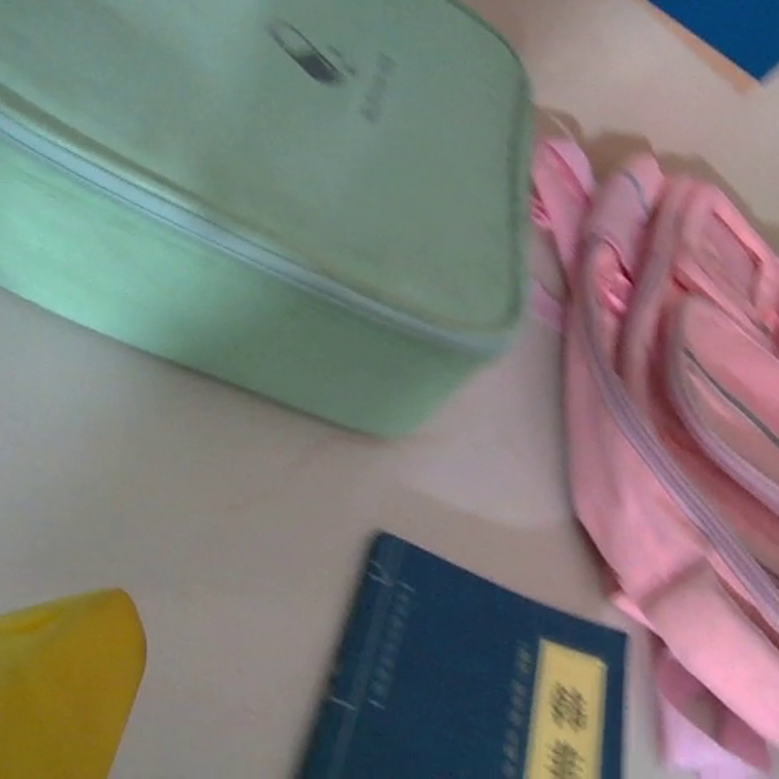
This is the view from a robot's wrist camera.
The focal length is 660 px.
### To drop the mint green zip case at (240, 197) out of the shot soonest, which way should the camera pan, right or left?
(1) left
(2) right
2

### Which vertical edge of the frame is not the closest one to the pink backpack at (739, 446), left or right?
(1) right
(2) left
2

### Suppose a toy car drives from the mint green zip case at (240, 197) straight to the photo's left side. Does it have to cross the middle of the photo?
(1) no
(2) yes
1

